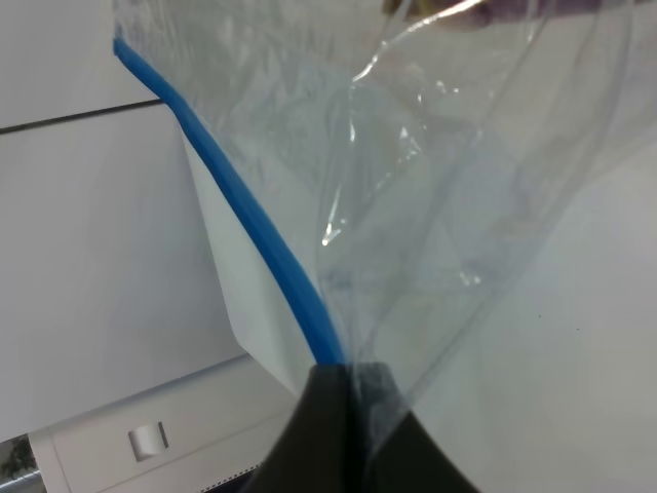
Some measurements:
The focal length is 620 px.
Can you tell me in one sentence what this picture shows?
A dark gripper holds a clear plastic bag with a blue strip along one edge, in front of a white surface and pale grey-white panels.
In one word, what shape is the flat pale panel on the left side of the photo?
Rectangular
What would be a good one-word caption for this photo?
Bag
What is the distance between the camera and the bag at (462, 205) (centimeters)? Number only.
30.3
